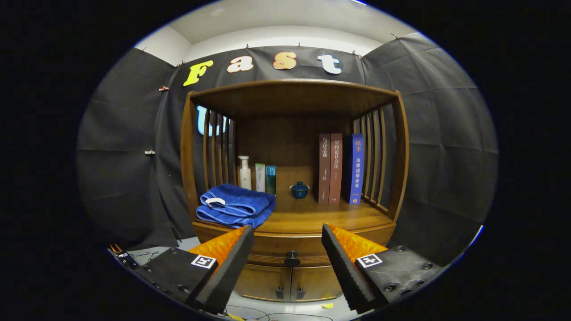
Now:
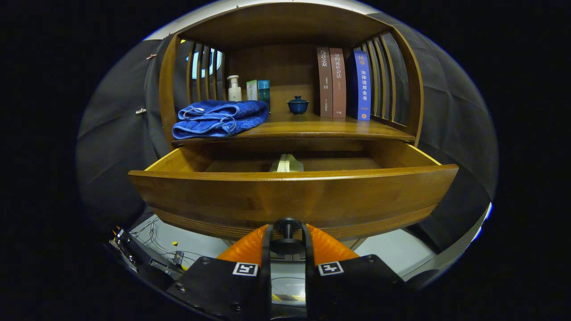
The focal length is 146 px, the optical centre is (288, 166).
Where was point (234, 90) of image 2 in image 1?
[245, 172]
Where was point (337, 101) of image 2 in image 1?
[332, 190]
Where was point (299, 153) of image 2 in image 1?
hidden
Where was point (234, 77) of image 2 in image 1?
[245, 159]
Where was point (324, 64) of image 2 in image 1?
[324, 155]
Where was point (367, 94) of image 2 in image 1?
[360, 180]
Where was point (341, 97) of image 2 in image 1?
[336, 186]
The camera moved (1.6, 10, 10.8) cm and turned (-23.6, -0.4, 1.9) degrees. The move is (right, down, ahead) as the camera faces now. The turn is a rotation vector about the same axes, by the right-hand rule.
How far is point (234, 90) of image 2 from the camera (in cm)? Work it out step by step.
Match in image 1: (245, 172)
Lens distortion: too large to triangulate
Estimated depth ~ 39.2 cm
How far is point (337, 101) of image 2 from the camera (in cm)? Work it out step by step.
Match in image 1: (332, 190)
Lens distortion: too large to triangulate
Estimated depth ~ 36.2 cm
